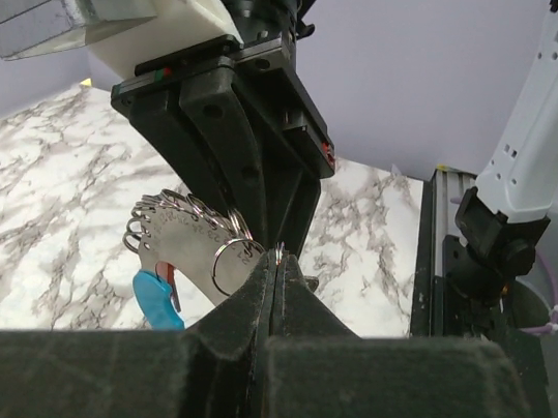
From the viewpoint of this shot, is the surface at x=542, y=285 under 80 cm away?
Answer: Yes.
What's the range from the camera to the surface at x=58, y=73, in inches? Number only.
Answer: 32
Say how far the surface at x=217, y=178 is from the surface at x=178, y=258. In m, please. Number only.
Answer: 0.04
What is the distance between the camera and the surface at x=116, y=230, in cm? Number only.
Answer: 53
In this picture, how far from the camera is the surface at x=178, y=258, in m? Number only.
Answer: 0.19
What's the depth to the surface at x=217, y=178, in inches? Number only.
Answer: 7
